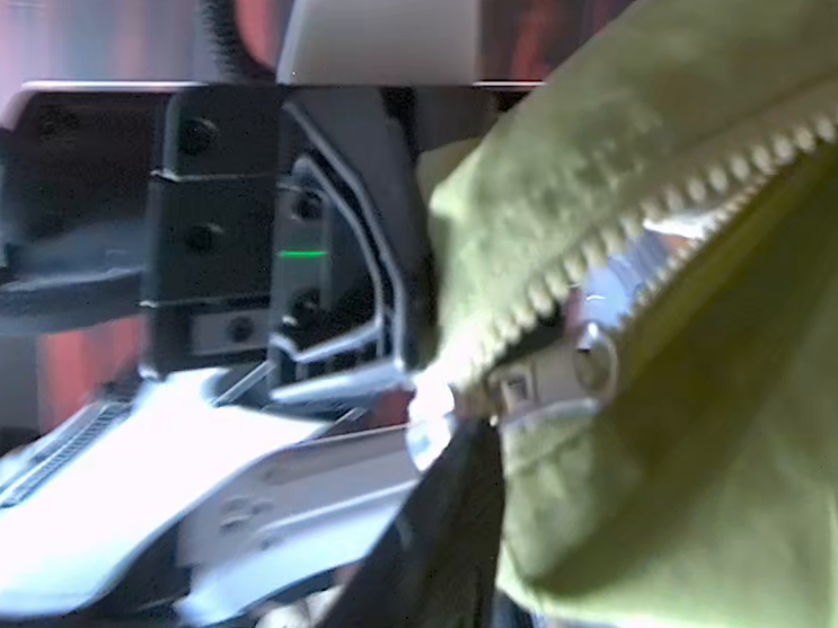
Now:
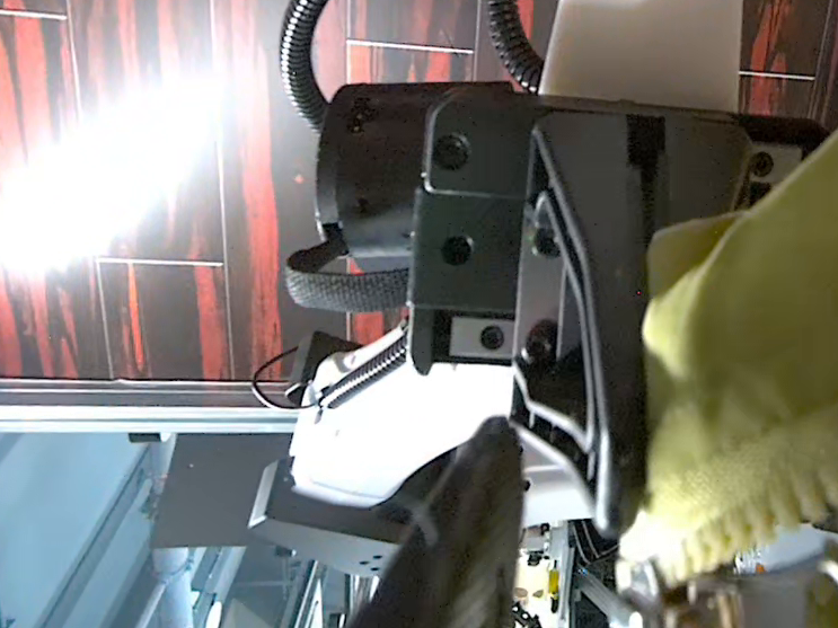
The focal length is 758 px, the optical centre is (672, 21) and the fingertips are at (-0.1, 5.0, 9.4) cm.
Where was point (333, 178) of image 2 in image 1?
[11, 195]
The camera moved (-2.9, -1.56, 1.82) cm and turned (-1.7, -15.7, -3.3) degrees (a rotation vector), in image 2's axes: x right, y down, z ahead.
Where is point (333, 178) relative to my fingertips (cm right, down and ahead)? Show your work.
Same point in image 1: (11, 195)
Lens distortion: small
Corrected for the turn = (11, 195) rotated by (1.7, 15.7, 3.3) degrees = (308, 118)
Disparity in y = 118 - 178 = -60 px
Pixels from centre = 118 - 21 = 97 px
Depth = (focal length · move down - pixels from centre · move ahead) / disparity = (758 · (-1.56) - 97 · 1.82) / (-60) = (-1182.48 - 176.54) / (-60) = -1359.02 / (-60) = 22.7 cm
Right of the camera ≈ -10.2 cm
Down from the camera ≈ 4.4 cm
From the fingertips = (right, down, depth) - fingertips = (-10.2, 4.4, 22.7) - (-0.1, 5.0, 9.4) = (-10.1, -0.6, 13.3) cm
If I closed now, would that point be between the fingertips? no
